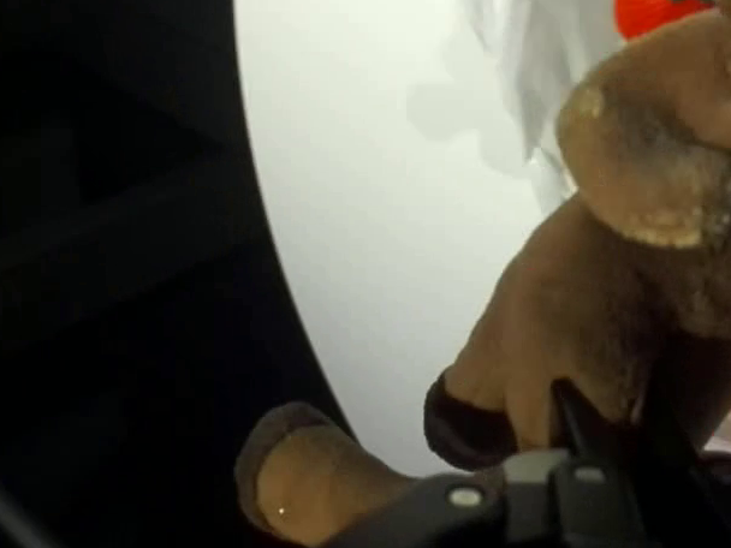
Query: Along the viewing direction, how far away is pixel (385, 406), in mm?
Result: 750 millimetres, roughly.
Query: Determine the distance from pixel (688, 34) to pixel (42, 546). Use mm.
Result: The distance is about 1022 millimetres.
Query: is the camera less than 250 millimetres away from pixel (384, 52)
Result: no
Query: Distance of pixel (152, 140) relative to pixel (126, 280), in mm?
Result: I get 562 millimetres.
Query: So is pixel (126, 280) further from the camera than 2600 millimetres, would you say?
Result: no
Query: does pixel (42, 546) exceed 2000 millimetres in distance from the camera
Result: no
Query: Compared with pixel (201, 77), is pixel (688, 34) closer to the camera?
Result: yes
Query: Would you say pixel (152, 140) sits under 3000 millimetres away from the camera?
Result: yes
